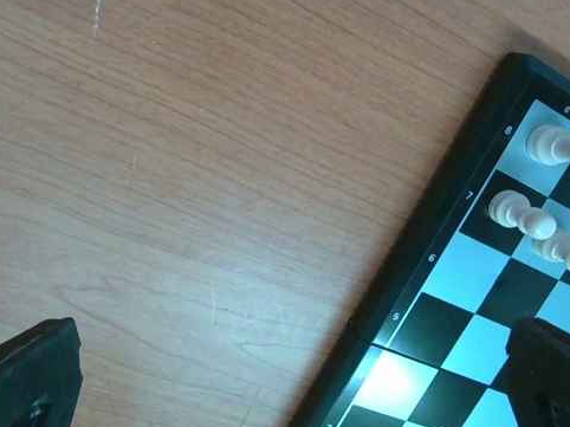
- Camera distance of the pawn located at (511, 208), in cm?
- 19 cm
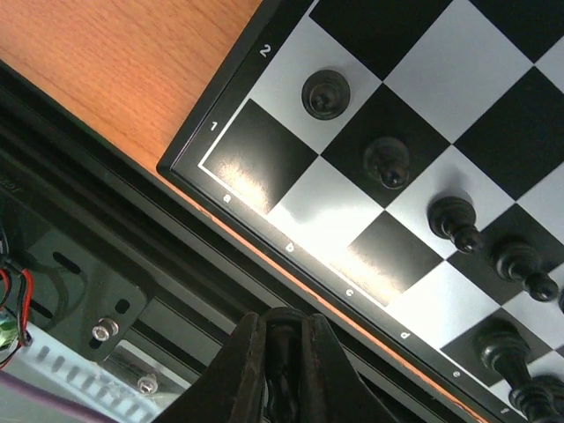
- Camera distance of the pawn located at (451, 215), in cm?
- 12 cm
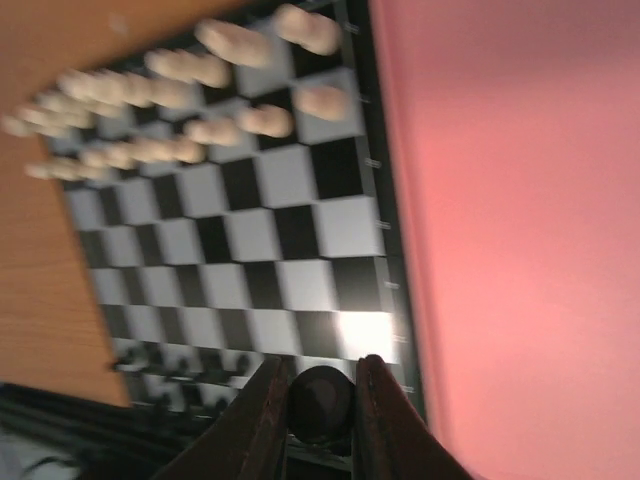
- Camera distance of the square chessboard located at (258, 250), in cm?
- 24 cm
